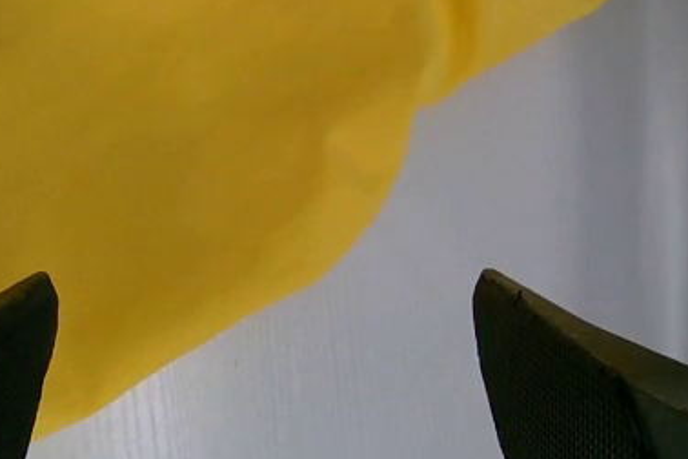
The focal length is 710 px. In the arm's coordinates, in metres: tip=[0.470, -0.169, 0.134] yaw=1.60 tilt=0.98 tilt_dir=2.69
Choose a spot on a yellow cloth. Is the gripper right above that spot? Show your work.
Yellow cloth: pixel (101, 24)
Where the gripper would land: (105, 245)
Offset right in the image ≈ 0.000 m
Offset up in the image ≈ 0.069 m
Image right, in the arm's axes = (cos(yaw), sin(yaw)) = (cos(1.60), sin(1.60)) = (-0.029, 1.000)
Image up, in the arm's axes = (-sin(yaw), cos(yaw)) = (-1.000, -0.029)
Move = offset right · image right + offset up · image up = 0.000 · (-0.029, 1.000) + 0.069 · (-1.000, -0.029) = (-0.069, -0.002) m
Goal = tip + move = (0.470, -0.169) + (-0.069, -0.002) = (0.401, -0.171) m
Distance to move = √((-0.069)² + (-0.002)²) = 0.069 m
Lined up (within 0.02 m)? 0.069 ≥ 0.02, so no
